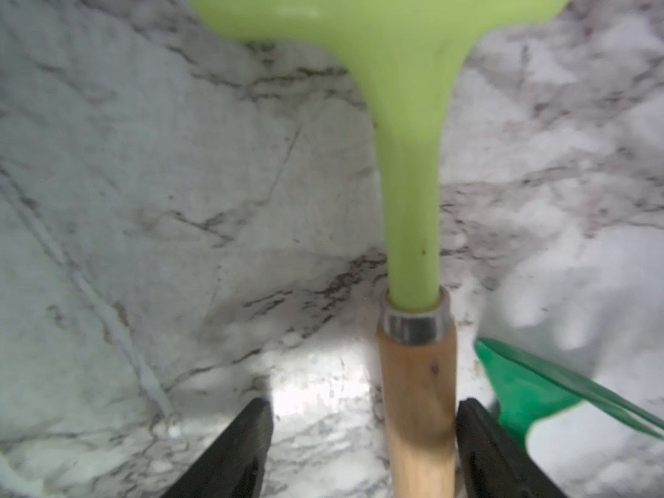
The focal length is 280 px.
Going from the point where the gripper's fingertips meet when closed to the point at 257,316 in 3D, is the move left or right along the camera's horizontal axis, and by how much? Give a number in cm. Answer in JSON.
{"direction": "left", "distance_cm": 3.1}

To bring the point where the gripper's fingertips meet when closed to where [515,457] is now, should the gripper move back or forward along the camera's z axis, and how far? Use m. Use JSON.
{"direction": "back", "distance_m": 0.038}

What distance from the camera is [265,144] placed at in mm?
74

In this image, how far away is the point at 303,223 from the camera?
3.16 inches

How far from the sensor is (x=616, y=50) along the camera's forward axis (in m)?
0.08

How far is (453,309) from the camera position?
9.2 cm

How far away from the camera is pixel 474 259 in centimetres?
8.9

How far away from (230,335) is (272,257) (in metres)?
0.03

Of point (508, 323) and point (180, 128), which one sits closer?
point (180, 128)

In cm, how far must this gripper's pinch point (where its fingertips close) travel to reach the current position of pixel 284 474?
3.6

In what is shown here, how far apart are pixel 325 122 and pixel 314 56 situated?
0.047 ft

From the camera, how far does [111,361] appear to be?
85 mm

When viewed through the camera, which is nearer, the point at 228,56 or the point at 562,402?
the point at 228,56

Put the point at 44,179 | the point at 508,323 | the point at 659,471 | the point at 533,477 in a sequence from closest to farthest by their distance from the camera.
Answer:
the point at 533,477 < the point at 44,179 < the point at 508,323 < the point at 659,471

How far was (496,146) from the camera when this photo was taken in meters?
0.08

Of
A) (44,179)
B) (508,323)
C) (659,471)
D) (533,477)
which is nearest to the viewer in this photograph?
(533,477)

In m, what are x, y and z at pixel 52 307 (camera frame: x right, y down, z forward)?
(-0.072, 0.014, 0.079)

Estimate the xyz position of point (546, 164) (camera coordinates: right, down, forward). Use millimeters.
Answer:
(69, -26, 83)

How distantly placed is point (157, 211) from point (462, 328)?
0.327 feet

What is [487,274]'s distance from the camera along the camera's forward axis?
0.298ft

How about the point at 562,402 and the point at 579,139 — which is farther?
the point at 562,402

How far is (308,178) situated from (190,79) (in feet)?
0.11

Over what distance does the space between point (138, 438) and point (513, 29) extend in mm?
157

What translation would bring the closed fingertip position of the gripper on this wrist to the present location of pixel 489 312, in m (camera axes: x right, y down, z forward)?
(0.047, -0.031, 0.001)

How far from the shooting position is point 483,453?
0.207ft

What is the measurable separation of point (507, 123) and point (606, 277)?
72 mm

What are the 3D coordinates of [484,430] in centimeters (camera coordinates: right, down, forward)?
(3.7, 4.1, 6.4)
